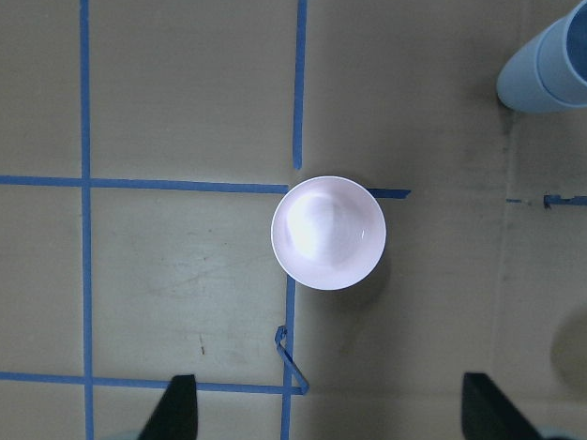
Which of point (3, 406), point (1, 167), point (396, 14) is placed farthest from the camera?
point (3, 406)

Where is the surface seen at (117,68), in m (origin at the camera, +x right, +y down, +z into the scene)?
(-0.193, -0.166, 0.479)

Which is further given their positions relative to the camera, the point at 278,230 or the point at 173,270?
the point at 173,270

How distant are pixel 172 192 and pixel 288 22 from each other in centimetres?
22.6

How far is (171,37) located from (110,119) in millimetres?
112

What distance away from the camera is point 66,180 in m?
0.494

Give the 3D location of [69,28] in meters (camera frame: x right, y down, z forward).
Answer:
(-0.244, -0.209, 0.475)

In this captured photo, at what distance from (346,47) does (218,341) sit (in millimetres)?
363

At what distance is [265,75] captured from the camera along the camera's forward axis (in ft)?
1.556

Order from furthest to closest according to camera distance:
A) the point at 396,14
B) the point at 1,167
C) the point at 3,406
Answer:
1. the point at 3,406
2. the point at 1,167
3. the point at 396,14

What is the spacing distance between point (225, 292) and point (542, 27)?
1.488ft

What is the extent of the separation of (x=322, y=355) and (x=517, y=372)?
0.229 m

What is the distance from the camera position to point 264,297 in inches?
19.81

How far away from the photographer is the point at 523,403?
507mm

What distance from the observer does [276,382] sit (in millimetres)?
514

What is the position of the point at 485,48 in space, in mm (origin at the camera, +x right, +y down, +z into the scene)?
(207, -185, 464)

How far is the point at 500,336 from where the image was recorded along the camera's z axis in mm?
499

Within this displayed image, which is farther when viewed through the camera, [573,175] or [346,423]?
[346,423]

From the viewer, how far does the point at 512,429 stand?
11.1 centimetres

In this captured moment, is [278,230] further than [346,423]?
No

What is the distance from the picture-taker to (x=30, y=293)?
1.678 feet

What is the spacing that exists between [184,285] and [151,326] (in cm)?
6.4

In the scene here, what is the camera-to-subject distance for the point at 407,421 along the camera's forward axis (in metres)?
0.515
